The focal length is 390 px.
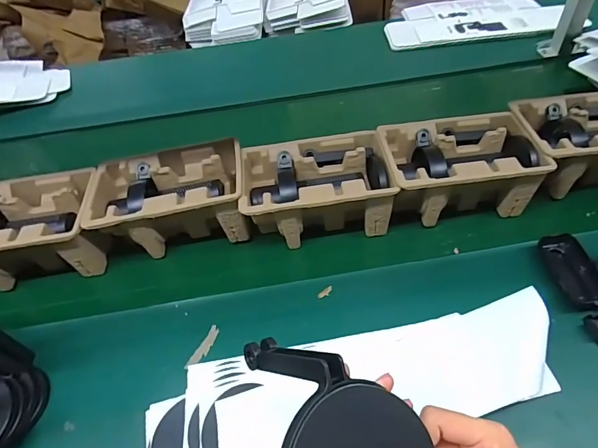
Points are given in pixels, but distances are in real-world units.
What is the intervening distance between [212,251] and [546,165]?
523 mm

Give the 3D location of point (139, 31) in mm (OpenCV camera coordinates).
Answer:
(-710, -862, 1792)

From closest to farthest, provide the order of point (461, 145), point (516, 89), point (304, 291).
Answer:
point (304, 291)
point (461, 145)
point (516, 89)

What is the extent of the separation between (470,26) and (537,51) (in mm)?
195

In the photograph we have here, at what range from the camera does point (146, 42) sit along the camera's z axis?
1827mm

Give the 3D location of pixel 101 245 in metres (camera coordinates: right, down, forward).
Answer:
(-0.316, 0.034, 0.647)

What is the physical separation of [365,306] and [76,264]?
0.43 meters

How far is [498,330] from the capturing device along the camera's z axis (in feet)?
1.49

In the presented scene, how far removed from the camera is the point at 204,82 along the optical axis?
1162 millimetres

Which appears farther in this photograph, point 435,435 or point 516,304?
point 516,304

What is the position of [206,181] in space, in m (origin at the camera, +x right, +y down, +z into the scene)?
(-0.144, -0.067, 0.623)

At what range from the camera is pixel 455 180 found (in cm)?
53.6

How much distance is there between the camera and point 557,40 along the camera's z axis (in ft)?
2.98

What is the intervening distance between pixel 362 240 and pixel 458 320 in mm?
208

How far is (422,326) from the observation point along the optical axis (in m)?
0.47

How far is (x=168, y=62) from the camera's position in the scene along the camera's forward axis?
1131mm

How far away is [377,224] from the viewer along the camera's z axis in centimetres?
59.8

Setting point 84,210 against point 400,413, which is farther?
point 84,210

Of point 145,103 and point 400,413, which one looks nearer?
point 400,413

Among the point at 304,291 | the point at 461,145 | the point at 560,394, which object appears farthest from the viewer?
the point at 461,145

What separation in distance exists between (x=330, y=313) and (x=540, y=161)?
37.1 cm

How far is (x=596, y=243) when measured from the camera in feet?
1.68

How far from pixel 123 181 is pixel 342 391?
0.54 m
